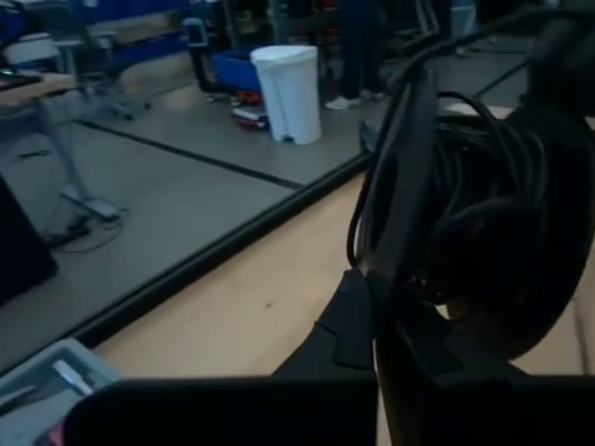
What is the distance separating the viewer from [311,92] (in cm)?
277.5

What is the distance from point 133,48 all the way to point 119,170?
2578 millimetres

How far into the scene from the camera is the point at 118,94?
451.6cm

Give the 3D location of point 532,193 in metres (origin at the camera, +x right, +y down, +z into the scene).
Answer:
(0.059, -0.007, 0.095)

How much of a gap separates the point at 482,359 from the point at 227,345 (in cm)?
29.9

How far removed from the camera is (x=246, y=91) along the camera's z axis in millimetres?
3314

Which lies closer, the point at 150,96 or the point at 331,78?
the point at 331,78

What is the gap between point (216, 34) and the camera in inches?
147.02

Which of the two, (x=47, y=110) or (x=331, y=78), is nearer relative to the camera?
(x=47, y=110)

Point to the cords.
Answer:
(485,223)

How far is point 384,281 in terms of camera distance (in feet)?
0.303

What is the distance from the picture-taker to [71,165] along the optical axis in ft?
8.212

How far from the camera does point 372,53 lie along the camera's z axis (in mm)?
3178

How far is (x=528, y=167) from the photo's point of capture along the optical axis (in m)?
0.096

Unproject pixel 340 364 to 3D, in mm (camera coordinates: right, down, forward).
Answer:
(7, 22, 61)

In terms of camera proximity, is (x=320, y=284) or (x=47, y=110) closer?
(x=320, y=284)

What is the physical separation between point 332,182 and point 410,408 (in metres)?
0.466

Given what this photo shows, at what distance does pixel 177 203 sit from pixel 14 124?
87.3 centimetres
